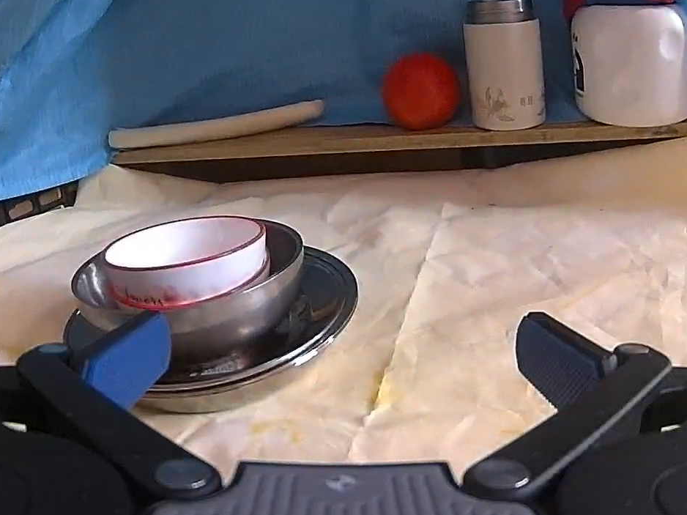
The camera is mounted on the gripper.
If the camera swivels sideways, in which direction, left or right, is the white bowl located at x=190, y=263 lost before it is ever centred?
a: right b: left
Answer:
a
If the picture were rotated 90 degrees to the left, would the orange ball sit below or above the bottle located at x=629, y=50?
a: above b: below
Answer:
b
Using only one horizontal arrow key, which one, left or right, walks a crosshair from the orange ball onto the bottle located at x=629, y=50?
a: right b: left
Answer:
a
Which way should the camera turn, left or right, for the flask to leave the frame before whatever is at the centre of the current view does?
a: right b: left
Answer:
b
